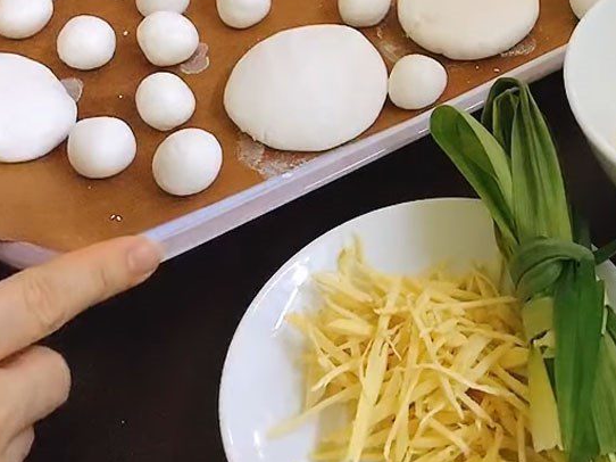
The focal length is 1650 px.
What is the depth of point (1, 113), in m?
0.587
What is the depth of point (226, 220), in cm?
56.6
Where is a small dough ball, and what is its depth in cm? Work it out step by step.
Pixel: (188, 162)
Opposite edges: (158, 184), (216, 139)
Apparent span = √((216 - 158)² + (184 - 139)²) = 73 px
Physical span ≈ 2.6 cm
Depth = focal length · physical span / apparent span = 1650 · 2.6 / 73 = 58.8 cm
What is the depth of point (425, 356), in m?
0.498
